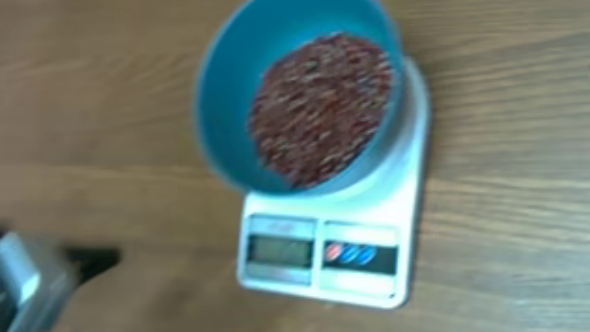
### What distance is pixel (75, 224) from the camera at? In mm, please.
About 665 millimeters.

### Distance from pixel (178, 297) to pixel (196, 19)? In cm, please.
About 28.0 centimeters.

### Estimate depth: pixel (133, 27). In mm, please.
About 697 millimeters.

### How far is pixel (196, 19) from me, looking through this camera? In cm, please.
About 65.3 centimeters.

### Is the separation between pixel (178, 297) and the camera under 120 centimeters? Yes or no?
Yes.

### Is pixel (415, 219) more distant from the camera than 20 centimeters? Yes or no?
Yes.

